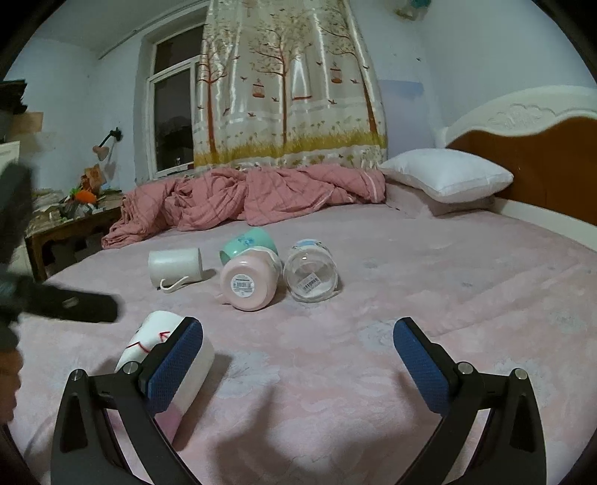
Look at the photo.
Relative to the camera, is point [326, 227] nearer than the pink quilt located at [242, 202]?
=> yes
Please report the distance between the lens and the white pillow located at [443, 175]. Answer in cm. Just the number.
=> 62.7
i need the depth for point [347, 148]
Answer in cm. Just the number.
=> 118.3
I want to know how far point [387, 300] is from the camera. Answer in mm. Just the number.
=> 290
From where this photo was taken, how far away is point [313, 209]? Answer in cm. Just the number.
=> 105.3
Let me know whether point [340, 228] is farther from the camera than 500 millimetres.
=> yes
